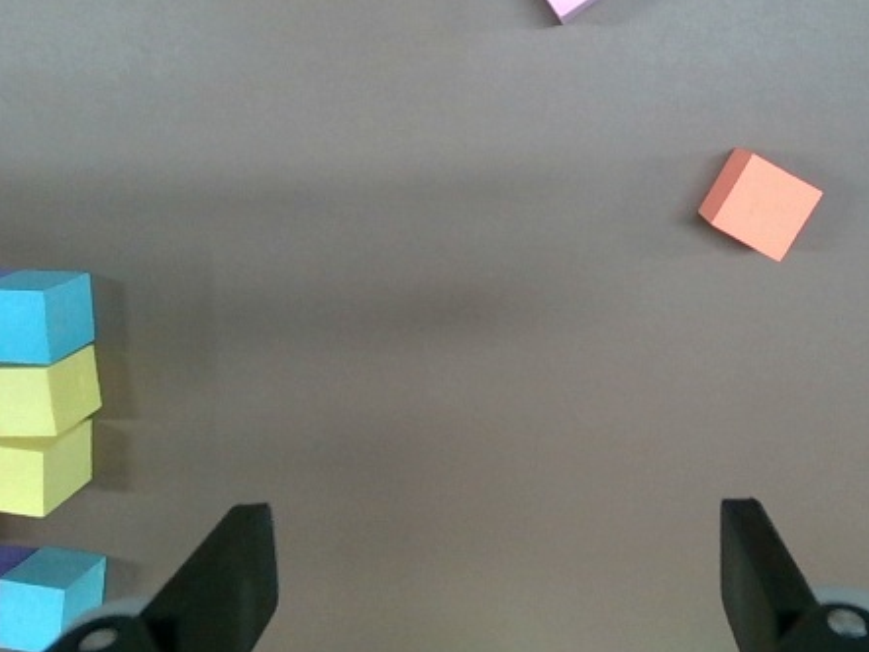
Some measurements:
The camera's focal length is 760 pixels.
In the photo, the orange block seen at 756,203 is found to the right of the gripper.
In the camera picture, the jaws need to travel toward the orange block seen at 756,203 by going up.
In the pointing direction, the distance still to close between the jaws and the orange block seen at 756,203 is 38.5 cm.
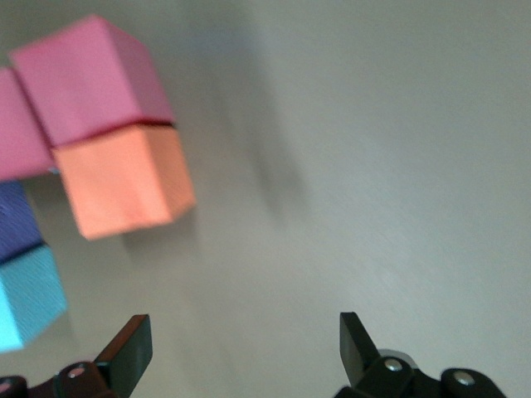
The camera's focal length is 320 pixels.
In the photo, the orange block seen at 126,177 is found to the left of the gripper.
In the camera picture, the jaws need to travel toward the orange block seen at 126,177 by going up.
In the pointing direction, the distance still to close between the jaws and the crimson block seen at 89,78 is 4.1 cm.
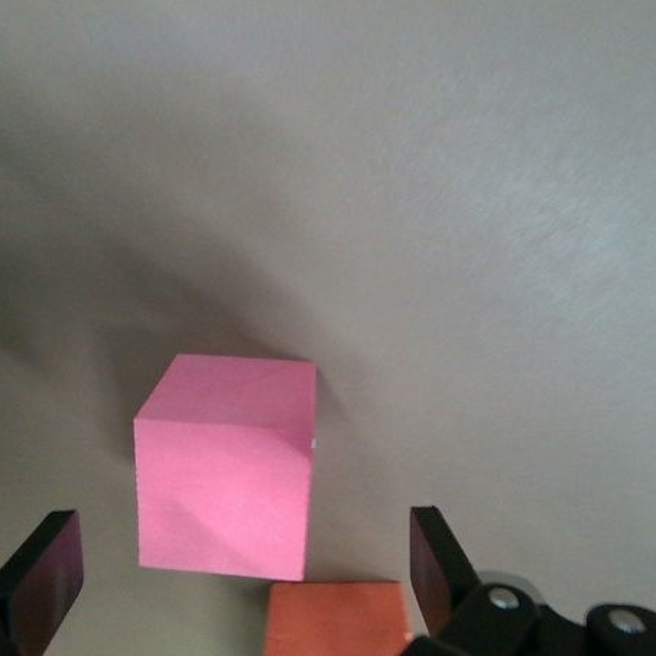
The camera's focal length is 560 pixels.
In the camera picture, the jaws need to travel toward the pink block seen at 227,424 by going up.
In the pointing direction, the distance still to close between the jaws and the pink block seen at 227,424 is 1.4 cm.
